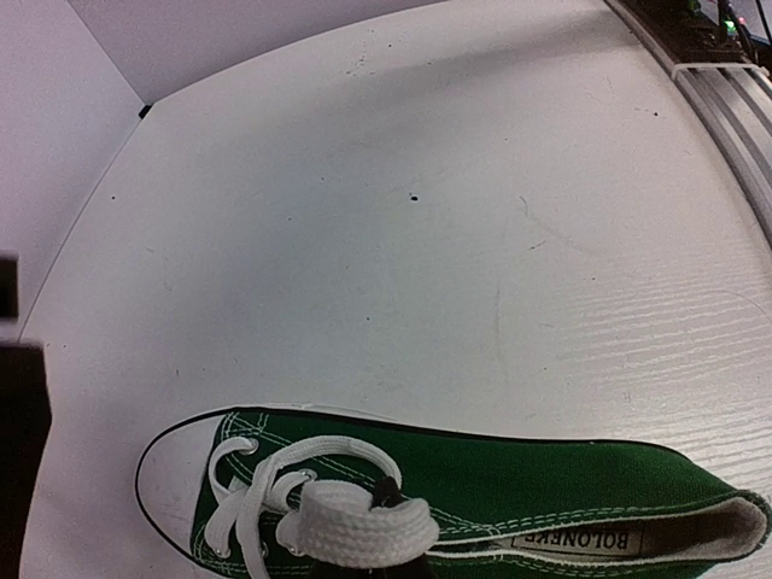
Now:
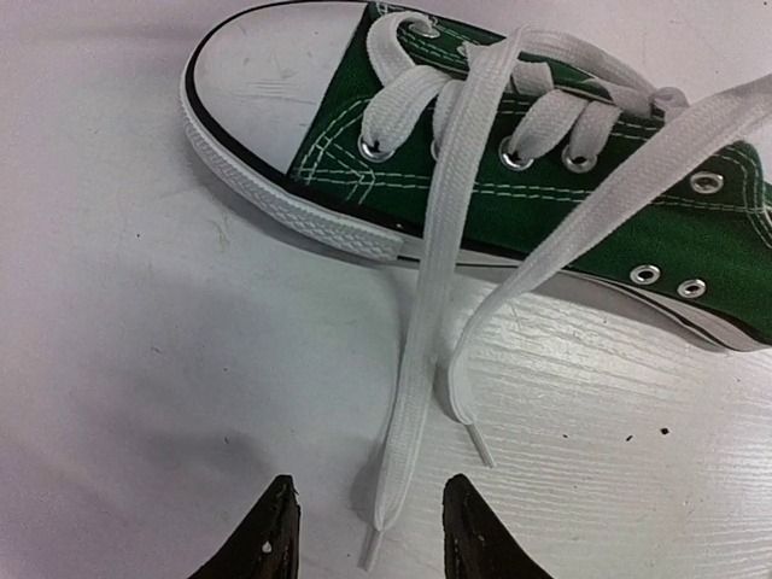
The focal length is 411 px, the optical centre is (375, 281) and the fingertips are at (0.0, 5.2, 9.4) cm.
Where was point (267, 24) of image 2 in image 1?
[165, 456]
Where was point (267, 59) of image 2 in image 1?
[166, 486]
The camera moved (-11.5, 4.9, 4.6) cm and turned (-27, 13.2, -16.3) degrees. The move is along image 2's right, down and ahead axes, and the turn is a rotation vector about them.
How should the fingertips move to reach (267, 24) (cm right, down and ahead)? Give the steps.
In image 1: (165, 456)
Lens distortion: too large to triangulate
Depth by eye ≈ 10.7 cm
Right of the camera ≈ -3.3 cm
Down from the camera ≈ -7.9 cm
Offset = (right, down, depth) − fingertips = (-3.3, -7.9, 10.7) − (0.0, 5.2, 9.4) = (-3.3, -13.1, 1.3) cm
Between the fingers? no
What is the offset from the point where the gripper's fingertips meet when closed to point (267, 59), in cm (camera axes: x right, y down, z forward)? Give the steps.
In image 1: (166, 486)
Lens distortion: too large to triangulate
Depth by eye ≈ 10.3 cm
Right of the camera ≈ -3.1 cm
Down from the camera ≈ -6.3 cm
Offset = (right, down, depth) − fingertips = (-3.1, -6.3, 10.3) − (0.0, 5.2, 9.4) = (-3.1, -11.5, 0.9) cm
Between the fingers? no
